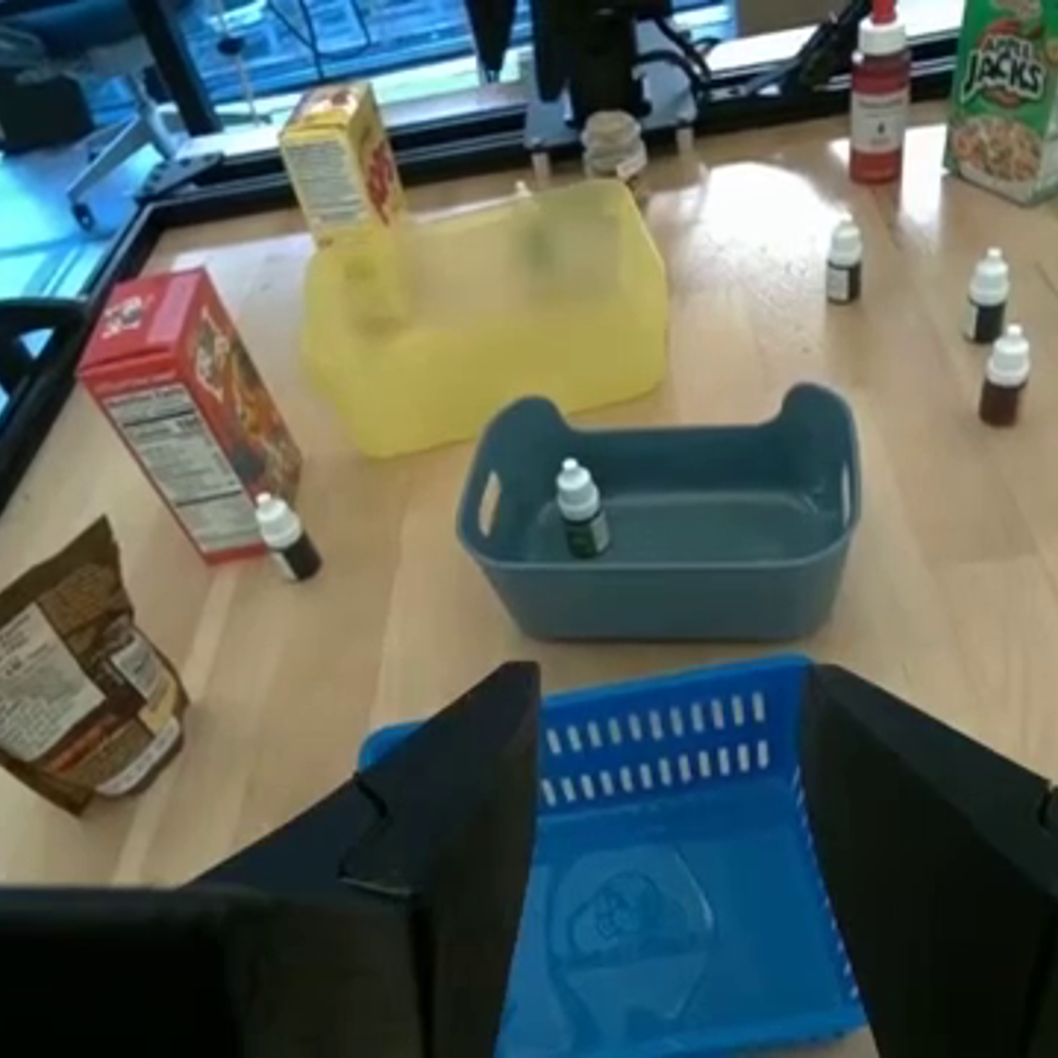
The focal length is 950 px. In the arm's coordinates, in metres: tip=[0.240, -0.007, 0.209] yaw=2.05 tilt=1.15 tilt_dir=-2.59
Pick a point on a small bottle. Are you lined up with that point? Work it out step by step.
Small bottle: at (577, 509)
Going straight down, the gripper lands: below the image
Error right in the image ≈ -0.041 m
Error up in the image ≈ 0.238 m
Image right, in the arm's axes = (cos(yaw), sin(yaw)) = (cos(2.05), sin(2.05)) = (-0.461, 0.887)
Image up, in the arm's axes = (-sin(yaw), cos(yaw)) = (-0.887, -0.461)
Move = error right × image right + error up × image up = -0.041 × (-0.461, 0.887) + 0.238 × (-0.887, -0.461) = (-0.192, -0.146) m
Goal = tip + move = (0.240, -0.007) + (-0.192, -0.146) = (0.048, -0.153) m
Length of the move = √((-0.192)² + (-0.146)²) = 0.241 m
Lined up (within 0.02 m)? 0.241 ≥ 0.02, so no
